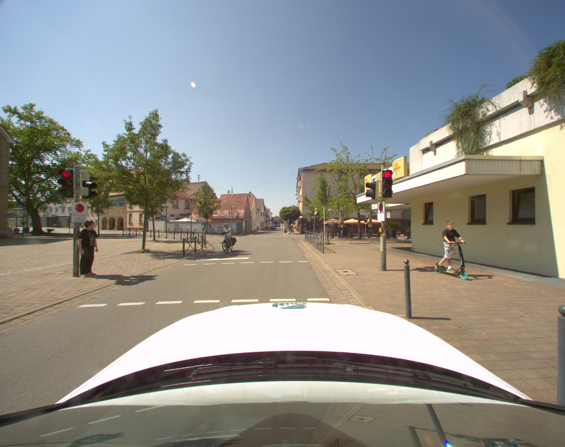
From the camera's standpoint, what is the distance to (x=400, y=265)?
702 centimetres

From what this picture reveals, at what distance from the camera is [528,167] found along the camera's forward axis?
5.61 metres

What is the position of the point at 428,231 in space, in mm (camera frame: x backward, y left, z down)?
(-9678, -6493, 393)

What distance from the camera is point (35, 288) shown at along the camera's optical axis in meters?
5.18

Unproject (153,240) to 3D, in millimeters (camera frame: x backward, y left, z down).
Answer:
(-20972, 13173, 1776)

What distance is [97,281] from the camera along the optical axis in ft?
19.1

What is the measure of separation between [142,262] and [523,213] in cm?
1315

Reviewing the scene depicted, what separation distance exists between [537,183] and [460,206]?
238 cm

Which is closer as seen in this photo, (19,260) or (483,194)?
(483,194)

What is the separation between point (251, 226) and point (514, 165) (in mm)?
41674

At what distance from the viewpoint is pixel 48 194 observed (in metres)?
28.5

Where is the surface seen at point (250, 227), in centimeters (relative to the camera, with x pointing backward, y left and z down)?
(-4459, 752, 109)

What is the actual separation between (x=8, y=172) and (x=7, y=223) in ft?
16.7

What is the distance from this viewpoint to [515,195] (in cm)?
641

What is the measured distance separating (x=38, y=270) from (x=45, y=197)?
30.6 metres

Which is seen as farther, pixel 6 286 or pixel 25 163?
pixel 25 163

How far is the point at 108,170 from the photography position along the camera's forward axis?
35.3ft

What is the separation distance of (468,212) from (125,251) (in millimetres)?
16989

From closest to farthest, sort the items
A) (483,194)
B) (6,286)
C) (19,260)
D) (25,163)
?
1. (6,286)
2. (483,194)
3. (19,260)
4. (25,163)

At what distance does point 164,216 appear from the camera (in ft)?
120

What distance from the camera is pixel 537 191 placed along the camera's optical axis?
18.6ft

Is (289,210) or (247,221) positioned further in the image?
(247,221)

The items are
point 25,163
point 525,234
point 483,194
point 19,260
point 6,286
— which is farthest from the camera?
point 25,163
